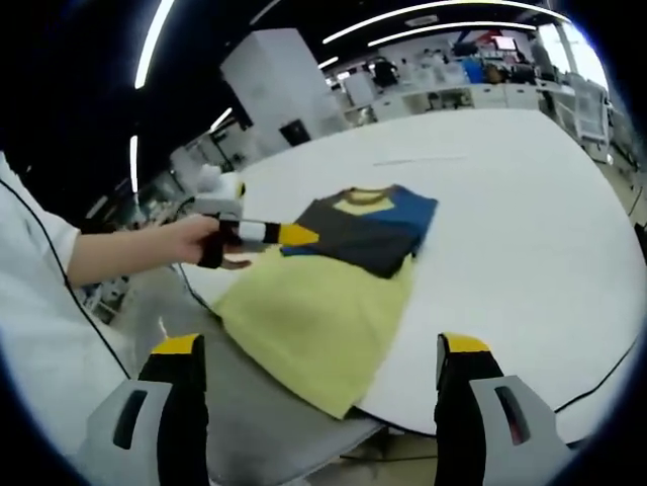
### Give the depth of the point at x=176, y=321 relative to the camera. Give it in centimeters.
46.4cm.

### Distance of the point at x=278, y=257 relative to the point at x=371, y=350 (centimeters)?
29.5cm.

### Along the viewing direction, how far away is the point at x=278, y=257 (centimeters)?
45.9cm.

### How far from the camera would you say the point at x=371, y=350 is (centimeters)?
22.3cm.

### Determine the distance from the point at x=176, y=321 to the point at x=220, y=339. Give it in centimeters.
23.6cm.

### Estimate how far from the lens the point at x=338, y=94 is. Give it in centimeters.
228.3cm.

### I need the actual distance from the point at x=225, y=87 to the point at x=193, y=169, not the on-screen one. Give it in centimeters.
369.6cm.

